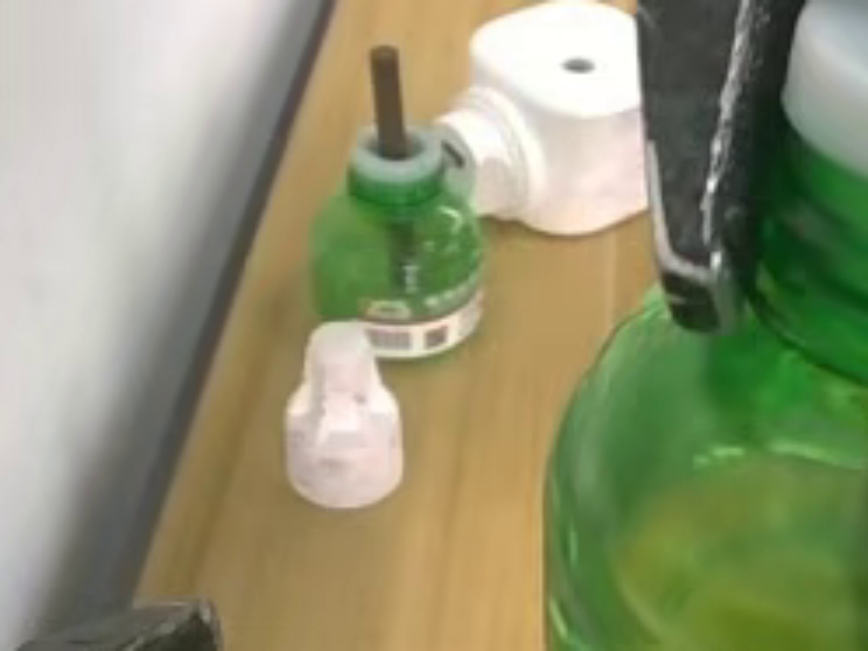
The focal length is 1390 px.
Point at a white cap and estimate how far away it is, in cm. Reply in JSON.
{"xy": [344, 418], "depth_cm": 31.4}
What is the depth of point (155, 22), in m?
0.342
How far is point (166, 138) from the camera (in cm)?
35.5
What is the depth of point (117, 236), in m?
0.328
